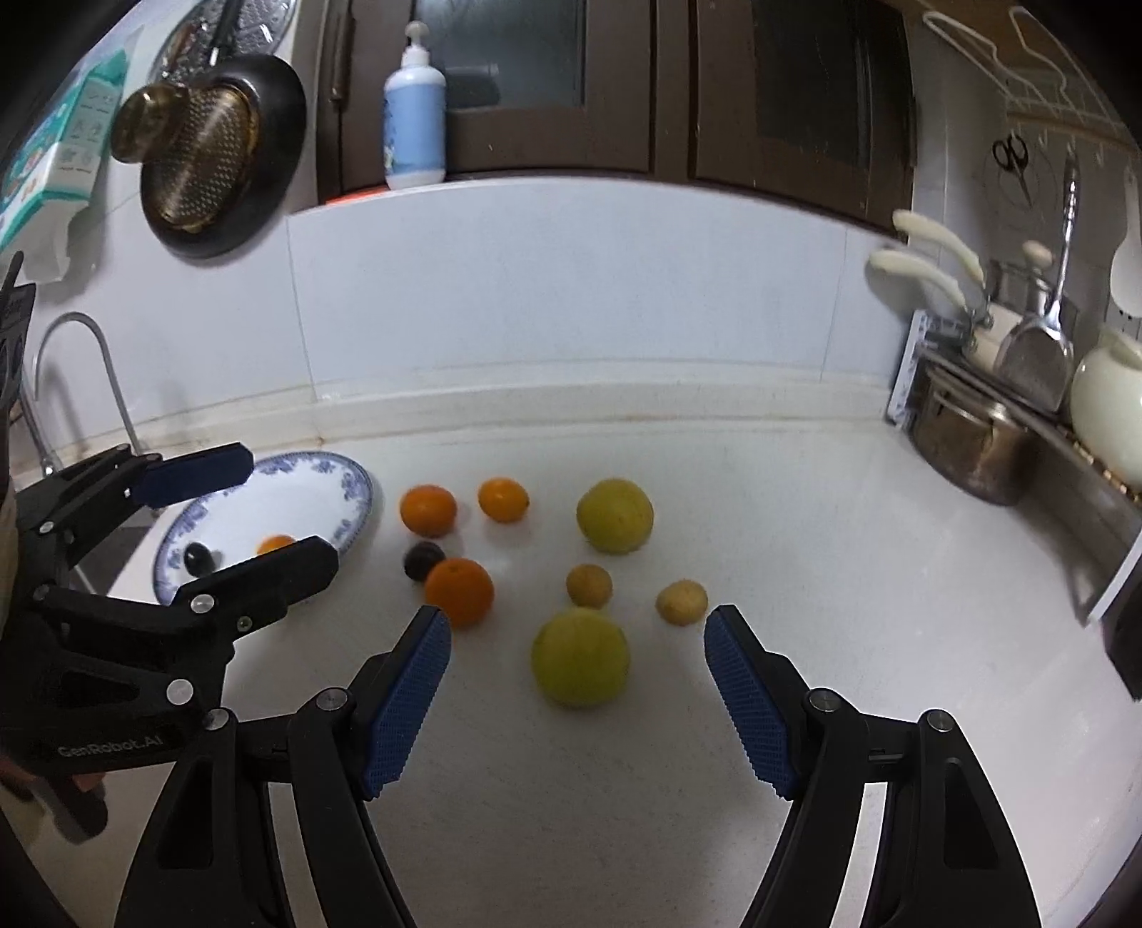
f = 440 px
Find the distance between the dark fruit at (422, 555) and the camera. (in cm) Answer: 25 centimeters
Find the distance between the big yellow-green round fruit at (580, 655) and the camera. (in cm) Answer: 18 centimeters
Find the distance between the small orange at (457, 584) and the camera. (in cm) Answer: 22 centimeters
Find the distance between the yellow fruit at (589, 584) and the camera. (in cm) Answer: 24 centimeters
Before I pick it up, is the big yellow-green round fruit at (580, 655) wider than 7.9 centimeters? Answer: no
